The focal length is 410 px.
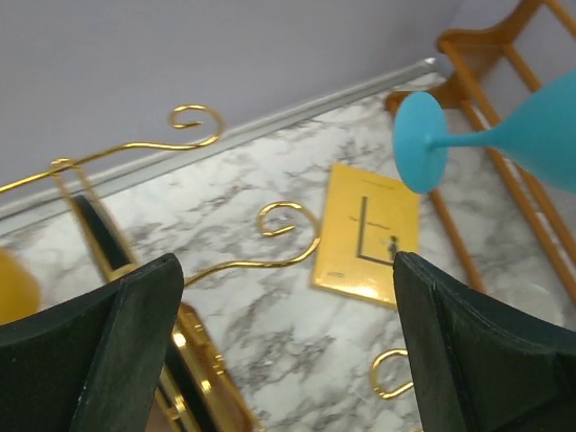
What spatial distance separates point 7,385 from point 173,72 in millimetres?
516

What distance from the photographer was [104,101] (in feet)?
1.646

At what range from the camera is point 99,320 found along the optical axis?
0.300 feet

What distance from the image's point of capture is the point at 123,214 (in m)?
0.561

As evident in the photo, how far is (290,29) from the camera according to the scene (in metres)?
0.582

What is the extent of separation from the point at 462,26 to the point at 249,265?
663 millimetres

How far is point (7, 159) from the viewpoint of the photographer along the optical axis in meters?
0.490

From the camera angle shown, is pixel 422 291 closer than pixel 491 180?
Yes

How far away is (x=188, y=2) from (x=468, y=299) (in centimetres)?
47.2

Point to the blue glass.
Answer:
(555, 132)

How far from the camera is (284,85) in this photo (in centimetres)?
67.6

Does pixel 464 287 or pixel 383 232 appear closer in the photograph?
pixel 464 287

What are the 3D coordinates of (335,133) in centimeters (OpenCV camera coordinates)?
(8.3, -14.5, 71.5)

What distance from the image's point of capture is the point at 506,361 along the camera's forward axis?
6.6 centimetres

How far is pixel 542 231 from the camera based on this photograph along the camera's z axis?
653 mm

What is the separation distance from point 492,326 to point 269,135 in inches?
24.82

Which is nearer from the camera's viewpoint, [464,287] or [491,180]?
[464,287]

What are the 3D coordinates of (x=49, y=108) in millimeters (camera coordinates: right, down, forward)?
(-267, -121, 467)
